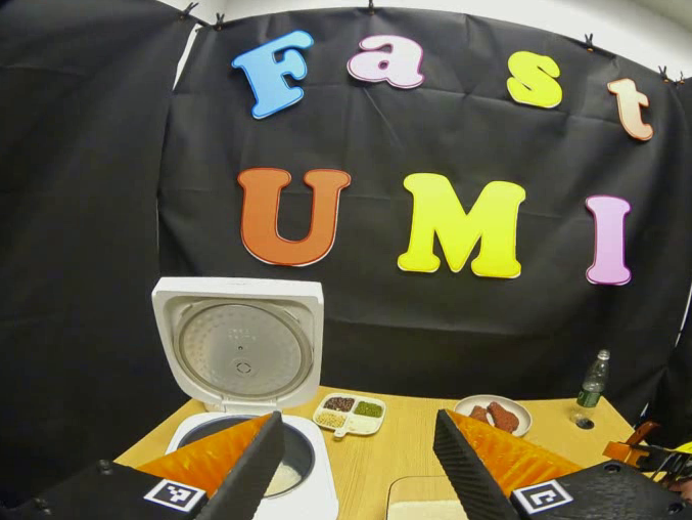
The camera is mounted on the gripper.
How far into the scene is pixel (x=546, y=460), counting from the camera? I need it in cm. 7.8 cm
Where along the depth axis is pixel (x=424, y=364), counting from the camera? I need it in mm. 825 mm
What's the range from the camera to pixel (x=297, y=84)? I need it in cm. 82.2 cm
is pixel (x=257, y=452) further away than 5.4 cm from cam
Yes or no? yes
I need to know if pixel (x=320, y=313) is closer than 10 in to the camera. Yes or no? no
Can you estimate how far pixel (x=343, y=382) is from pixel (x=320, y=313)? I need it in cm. 54.8 cm
